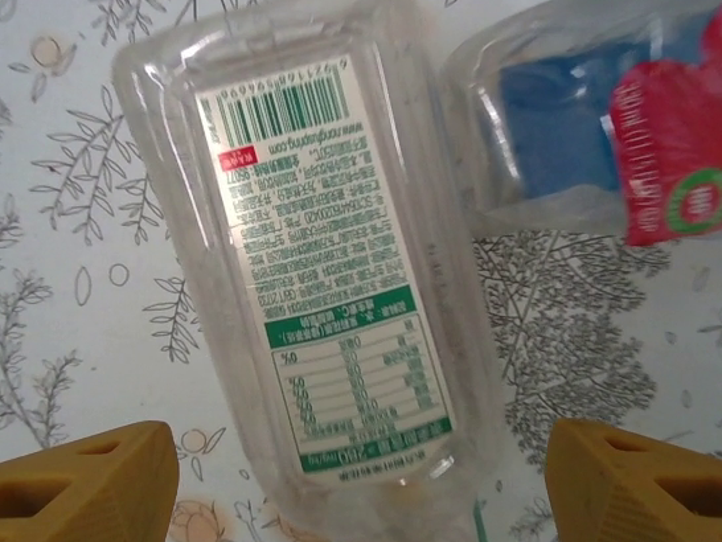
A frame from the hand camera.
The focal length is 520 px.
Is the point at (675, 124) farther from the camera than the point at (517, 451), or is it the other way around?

the point at (517, 451)

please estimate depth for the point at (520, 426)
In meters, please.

0.163 m

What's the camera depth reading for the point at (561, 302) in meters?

0.155 m

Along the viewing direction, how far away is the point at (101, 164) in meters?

0.143 m

